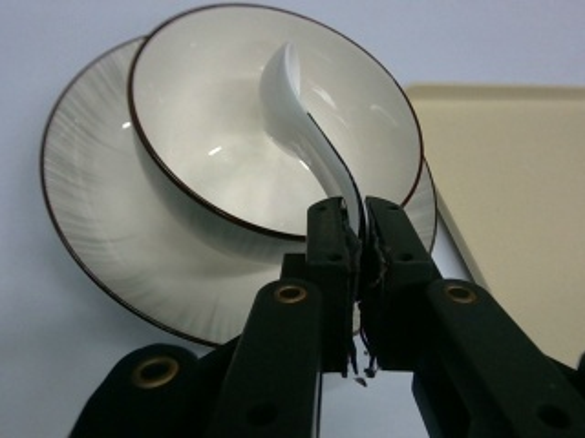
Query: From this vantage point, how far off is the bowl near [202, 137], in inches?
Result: About 7.1 in
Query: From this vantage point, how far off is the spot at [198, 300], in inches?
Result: About 6.2 in
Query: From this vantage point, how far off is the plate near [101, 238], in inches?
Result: About 6.3 in
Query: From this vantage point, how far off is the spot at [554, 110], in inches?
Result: About 13.4 in
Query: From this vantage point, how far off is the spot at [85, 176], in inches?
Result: About 6.7 in
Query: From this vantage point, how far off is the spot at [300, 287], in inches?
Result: About 2.9 in
